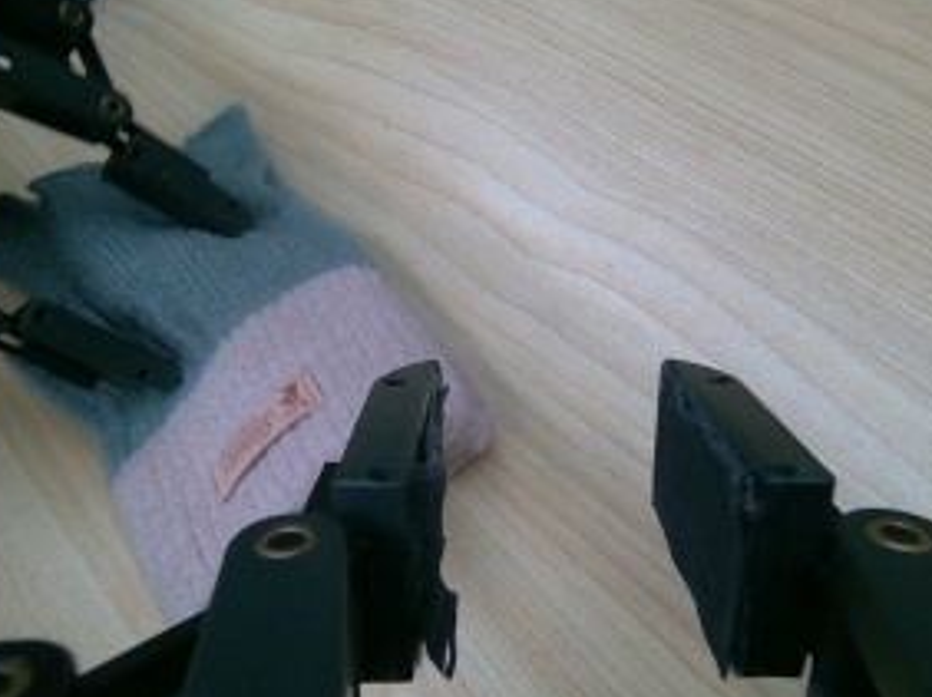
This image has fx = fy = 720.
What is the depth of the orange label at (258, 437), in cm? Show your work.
Actual size ≈ 3.2 cm
Endpoints: (216, 480), (312, 385)
Size in pixels = √((312 − 216)² + (480 − 385)²) = 135 px
Depth = focal length × actual size ÷ size in pixels = 720 × 3.2 ÷ 135 = 17.1 cm
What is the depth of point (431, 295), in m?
0.205
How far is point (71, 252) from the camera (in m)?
0.205
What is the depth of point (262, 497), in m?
0.168
